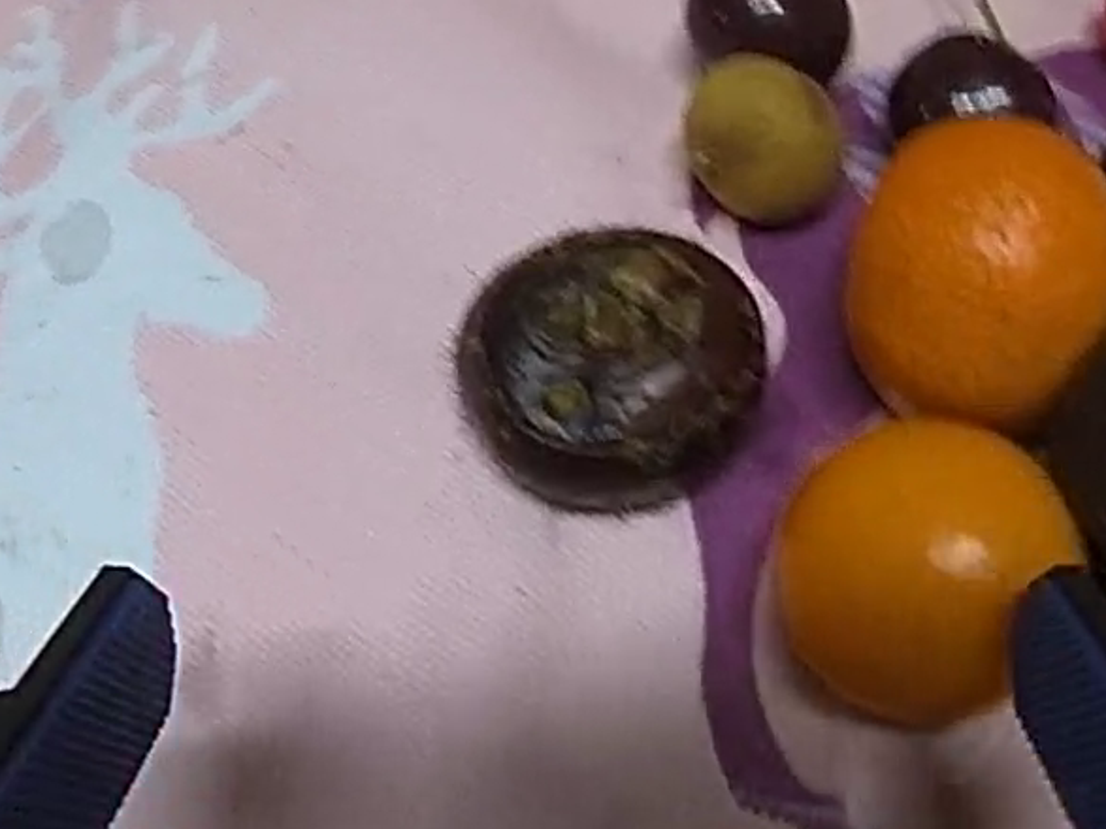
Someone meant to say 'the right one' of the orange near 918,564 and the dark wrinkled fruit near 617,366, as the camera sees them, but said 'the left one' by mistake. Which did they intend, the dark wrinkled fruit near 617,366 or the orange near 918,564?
the orange
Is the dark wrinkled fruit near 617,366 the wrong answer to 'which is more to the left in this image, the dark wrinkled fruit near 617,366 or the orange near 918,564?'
no
